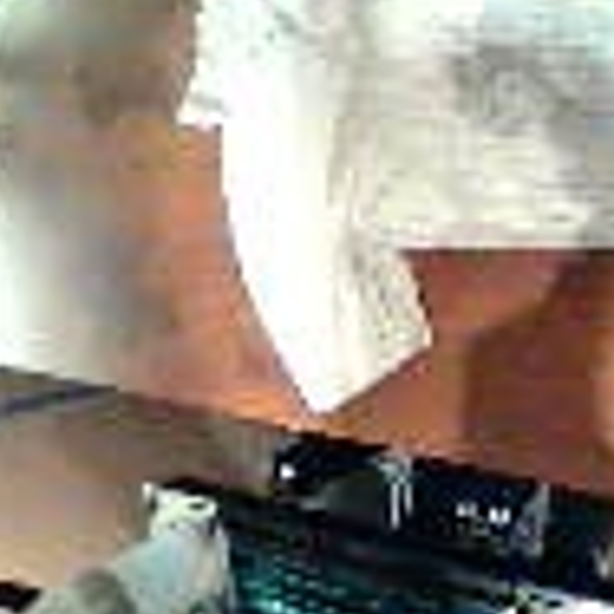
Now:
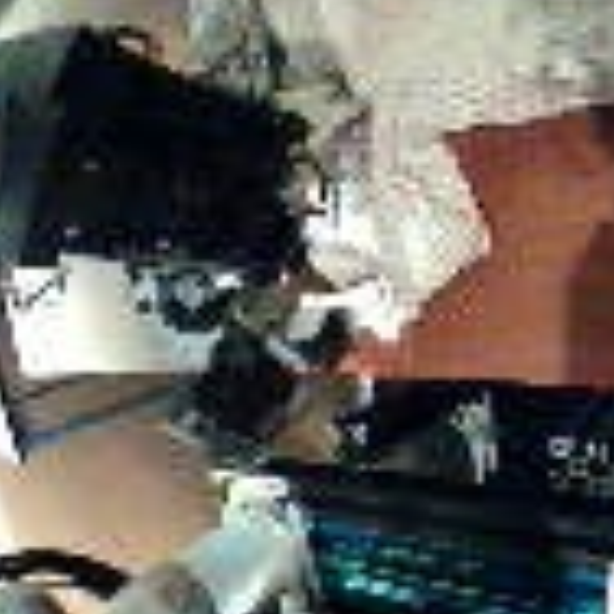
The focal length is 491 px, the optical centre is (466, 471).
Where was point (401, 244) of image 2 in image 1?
[353, 333]
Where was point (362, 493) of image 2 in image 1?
[283, 526]
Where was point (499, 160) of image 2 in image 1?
[446, 268]
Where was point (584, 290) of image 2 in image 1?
[500, 390]
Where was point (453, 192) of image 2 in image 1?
[403, 294]
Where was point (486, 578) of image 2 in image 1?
out of view
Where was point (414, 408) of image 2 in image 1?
[339, 457]
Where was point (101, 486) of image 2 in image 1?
[13, 469]
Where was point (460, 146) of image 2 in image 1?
[415, 249]
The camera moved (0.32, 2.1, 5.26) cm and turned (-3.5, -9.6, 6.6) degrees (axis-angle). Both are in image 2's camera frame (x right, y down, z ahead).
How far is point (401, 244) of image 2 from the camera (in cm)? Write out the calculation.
Same point in image 1: (353, 333)
Lens distortion: too large to triangulate
Depth by eye ≈ 26.8 cm
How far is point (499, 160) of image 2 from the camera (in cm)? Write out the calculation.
Same point in image 1: (446, 268)
Lens distortion: too large to triangulate
Depth by eye ≈ 24.4 cm
